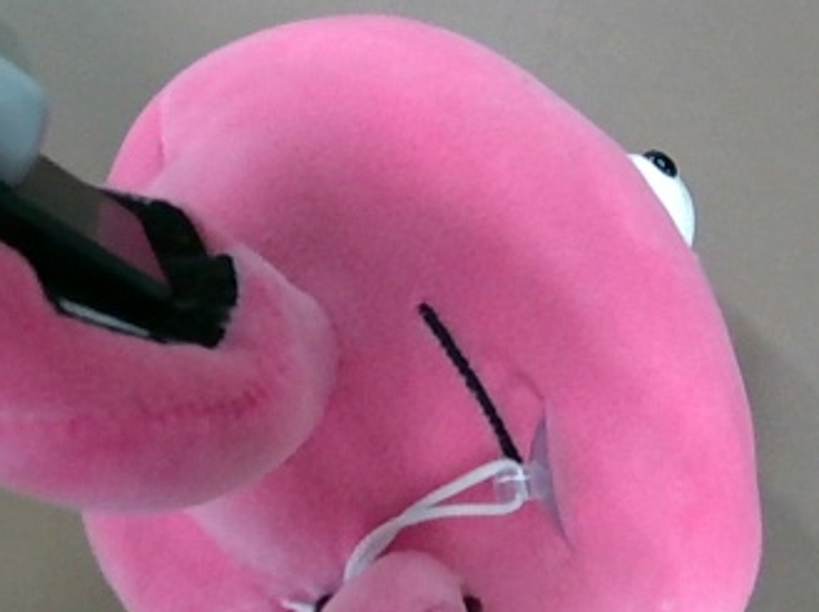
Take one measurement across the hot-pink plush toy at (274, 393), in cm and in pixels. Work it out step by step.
True size ≈ 12.1 cm
Edges: (95, 553), (583, 120)
Apparent size = √((583 - 95)² + (553 - 120)²) = 652 px
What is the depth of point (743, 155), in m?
0.506
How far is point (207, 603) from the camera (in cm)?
17.1
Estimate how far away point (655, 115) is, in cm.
52.0
